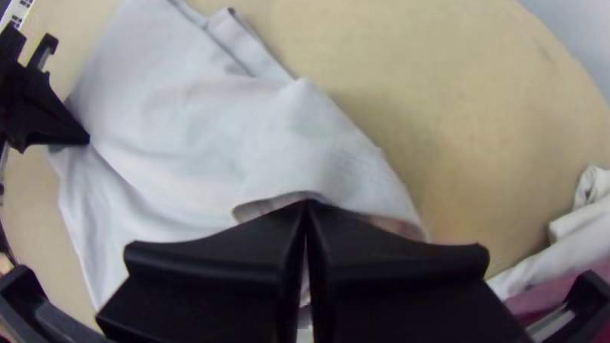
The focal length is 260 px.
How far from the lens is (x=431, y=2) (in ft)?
0.533

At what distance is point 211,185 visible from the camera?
16.4cm

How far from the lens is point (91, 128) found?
0.193 m

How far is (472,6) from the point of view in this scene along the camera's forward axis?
0.158 meters

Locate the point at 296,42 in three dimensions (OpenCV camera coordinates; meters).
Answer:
(-0.006, -0.094, 0.174)

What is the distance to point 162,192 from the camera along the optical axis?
17.3 cm

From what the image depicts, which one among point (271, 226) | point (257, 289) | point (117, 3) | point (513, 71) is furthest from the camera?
point (117, 3)

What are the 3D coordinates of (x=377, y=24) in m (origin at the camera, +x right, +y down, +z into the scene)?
(0.055, -0.109, 0.168)

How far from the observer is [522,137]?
15.5cm

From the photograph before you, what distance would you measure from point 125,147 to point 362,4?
8.91 inches

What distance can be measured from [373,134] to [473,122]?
0.079 metres

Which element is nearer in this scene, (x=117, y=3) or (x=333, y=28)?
(x=333, y=28)

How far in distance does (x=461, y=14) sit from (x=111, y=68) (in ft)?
1.082

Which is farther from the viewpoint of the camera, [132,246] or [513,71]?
[513,71]

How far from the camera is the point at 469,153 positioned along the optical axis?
16.1cm

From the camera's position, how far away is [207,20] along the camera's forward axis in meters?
0.181

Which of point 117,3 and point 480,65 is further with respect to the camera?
point 117,3

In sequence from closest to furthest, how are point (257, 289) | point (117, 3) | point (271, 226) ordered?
point (257, 289) < point (271, 226) < point (117, 3)

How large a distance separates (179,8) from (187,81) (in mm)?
94

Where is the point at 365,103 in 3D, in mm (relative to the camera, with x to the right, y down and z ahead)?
(41, -46, 169)

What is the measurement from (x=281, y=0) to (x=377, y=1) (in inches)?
3.05

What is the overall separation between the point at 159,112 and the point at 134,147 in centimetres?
3.9

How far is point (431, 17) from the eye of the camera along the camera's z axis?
16.3cm
